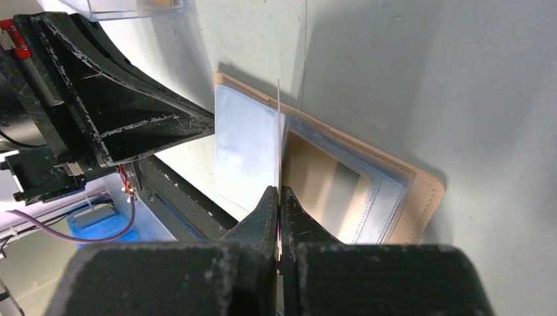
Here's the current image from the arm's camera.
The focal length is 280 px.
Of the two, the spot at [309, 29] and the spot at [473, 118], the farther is the spot at [309, 29].
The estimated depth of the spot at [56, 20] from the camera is 16.5 cm.
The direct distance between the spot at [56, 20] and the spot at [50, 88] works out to 4.0 cm.
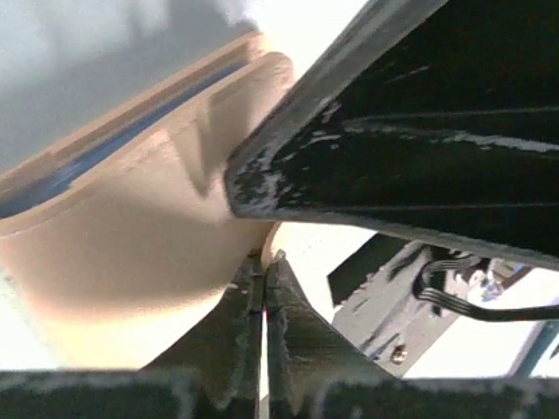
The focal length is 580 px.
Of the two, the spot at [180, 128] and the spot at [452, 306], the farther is the spot at [452, 306].
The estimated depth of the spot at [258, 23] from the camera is 13.5 cm.
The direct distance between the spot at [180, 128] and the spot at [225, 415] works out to 8.2 cm.
